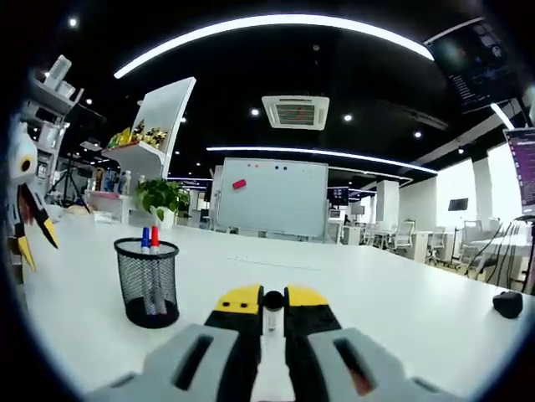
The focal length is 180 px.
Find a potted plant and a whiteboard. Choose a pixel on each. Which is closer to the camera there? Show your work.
Potted plant: at (160, 196), depth ≈ 80.8 cm
Whiteboard: at (282, 196), depth ≈ 139.7 cm
Comparison: 80.8 < 139.7
Closer to the camera: potted plant
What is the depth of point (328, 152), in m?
4.072
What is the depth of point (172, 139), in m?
1.178
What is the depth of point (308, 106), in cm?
224.6
